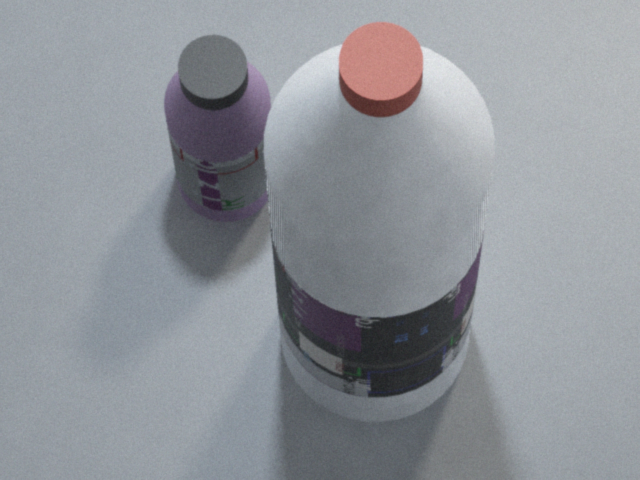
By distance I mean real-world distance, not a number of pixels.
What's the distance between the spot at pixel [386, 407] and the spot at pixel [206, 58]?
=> 18.2 cm
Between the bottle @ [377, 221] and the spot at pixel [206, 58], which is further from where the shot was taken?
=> The spot at pixel [206, 58]
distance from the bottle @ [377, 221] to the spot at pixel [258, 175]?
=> 23.2 cm
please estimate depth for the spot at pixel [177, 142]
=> 113.6 cm
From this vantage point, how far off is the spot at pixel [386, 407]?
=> 115.2 cm
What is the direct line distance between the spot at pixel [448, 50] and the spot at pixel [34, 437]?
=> 27.4 cm
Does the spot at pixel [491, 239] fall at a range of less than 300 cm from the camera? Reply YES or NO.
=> YES
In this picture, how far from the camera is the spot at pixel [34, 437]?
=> 117.3 cm
